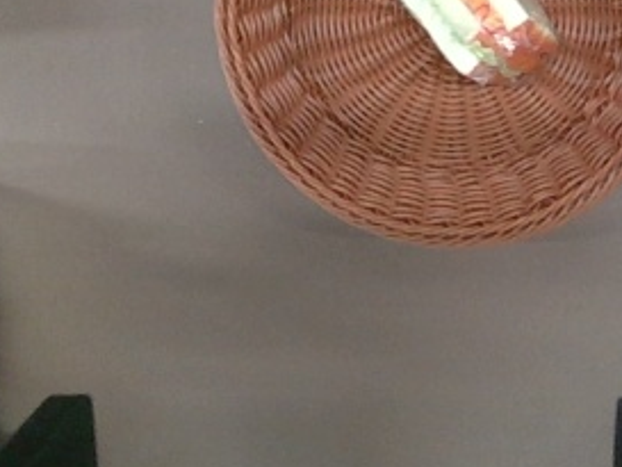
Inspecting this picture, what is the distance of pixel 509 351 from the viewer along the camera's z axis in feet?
2.122

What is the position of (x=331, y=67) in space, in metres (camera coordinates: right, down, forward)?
(0.014, -0.111, 0.586)

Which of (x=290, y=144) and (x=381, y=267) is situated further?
(x=381, y=267)

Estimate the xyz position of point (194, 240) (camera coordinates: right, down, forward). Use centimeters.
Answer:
(-8.2, 0.3, 66.1)

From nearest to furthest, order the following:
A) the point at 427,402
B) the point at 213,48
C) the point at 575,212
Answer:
the point at 575,212
the point at 213,48
the point at 427,402

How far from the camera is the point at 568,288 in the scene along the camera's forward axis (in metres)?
0.622

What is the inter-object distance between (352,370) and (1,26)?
35.0 cm

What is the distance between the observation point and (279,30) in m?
0.575

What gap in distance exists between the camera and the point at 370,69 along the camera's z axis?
580mm

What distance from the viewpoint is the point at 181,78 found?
622mm

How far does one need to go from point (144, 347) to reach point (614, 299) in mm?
350

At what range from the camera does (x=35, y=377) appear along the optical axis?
72.4cm

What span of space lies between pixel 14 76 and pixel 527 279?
0.390m

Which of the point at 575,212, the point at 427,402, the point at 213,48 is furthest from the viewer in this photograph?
the point at 427,402

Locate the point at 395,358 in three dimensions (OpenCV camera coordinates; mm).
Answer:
(64, 91, 665)

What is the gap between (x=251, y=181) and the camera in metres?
0.638

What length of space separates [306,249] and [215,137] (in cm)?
10.3

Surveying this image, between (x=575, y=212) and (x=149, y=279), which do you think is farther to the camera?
(x=149, y=279)

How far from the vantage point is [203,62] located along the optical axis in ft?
2.016

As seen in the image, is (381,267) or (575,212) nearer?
(575,212)

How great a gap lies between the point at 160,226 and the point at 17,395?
186 millimetres

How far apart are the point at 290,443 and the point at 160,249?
179 millimetres

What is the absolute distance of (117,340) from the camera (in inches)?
27.60
